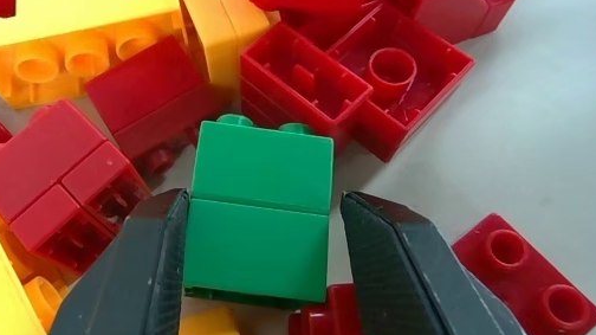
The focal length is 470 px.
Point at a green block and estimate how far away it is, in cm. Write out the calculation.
Position in the image: (258, 252)
Edges: (251, 296), (263, 207)
Size in pixels = √((263 - 251)² + (296 - 207)²) = 90 px
Physical size ≈ 2.1 cm
Depth = focal length × physical size / size in pixels = 470 × 2.1 / 90 = 11.0 cm
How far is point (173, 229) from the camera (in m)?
0.095
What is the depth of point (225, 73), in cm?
12.4
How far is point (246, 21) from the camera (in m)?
0.116
